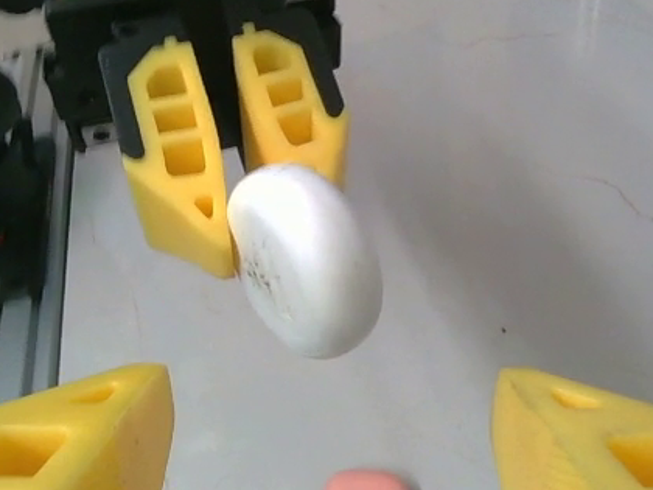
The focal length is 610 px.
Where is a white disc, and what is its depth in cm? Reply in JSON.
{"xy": [311, 273], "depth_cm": 12.9}
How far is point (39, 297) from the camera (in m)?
0.457
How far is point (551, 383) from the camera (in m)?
0.083
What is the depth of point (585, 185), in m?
0.450
